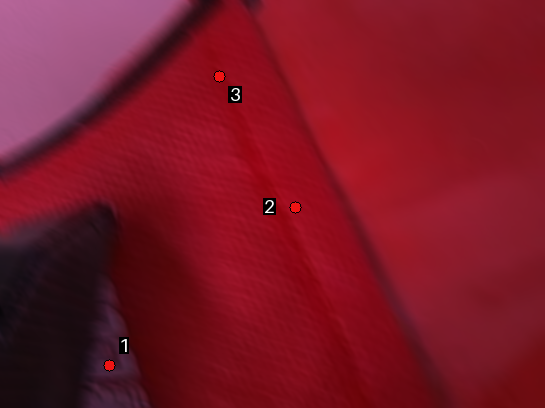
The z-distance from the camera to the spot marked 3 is 11.7 cm.
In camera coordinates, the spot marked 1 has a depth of 10.5 cm.
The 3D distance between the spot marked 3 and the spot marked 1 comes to 4.6 cm.
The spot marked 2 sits 10.9 cm from the camera.
